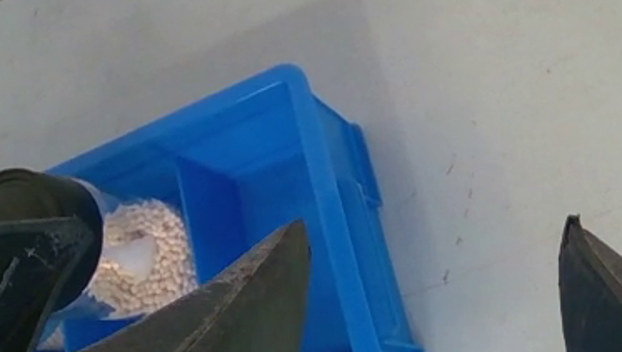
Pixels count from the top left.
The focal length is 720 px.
Along the camera's viewing axis, the surface at column 451, row 274 is 37.9 centimeters out.
The camera sees the surface at column 316, row 217 at a depth of 42.0 centimeters.
In this image, the depth of the surface at column 285, row 216 is roughly 42.9 centimeters.
The surface at column 529, row 69 appears at a camera distance of 38.5 centimeters.
